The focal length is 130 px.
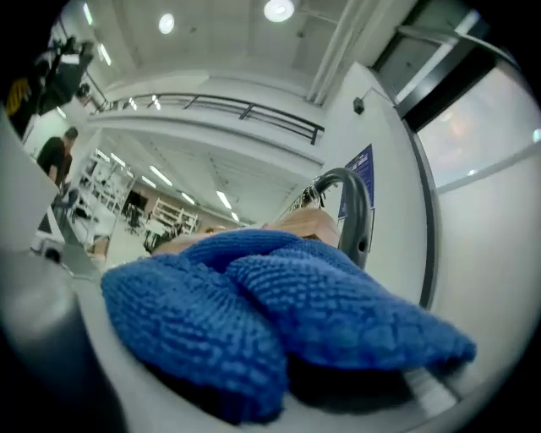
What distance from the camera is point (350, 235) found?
10.0 centimetres

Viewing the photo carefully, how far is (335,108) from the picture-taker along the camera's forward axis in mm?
1684

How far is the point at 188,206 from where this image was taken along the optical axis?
5898 millimetres

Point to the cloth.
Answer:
(279, 330)

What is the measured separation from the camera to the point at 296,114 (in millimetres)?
2229

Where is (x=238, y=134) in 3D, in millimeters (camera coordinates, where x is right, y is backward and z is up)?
(-431, -1545, 1095)

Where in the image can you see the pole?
[356, 211]

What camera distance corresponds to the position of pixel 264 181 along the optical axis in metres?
2.609

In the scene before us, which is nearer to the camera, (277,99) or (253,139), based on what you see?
(253,139)

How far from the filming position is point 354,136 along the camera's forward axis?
0.871m

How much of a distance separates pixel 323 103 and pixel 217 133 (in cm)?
262.4

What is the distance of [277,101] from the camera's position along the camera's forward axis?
7.561 ft

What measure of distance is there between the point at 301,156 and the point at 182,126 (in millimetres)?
1847

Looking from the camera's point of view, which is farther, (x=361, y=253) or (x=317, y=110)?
(x=317, y=110)

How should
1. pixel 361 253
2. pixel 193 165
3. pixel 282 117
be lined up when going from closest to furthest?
1. pixel 361 253
2. pixel 282 117
3. pixel 193 165

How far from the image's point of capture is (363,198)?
0.109m

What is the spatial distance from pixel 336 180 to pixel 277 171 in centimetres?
152.1

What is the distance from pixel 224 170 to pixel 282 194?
143.4 cm

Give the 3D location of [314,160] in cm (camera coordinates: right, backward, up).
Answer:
(57.3, -156.2, 71.6)
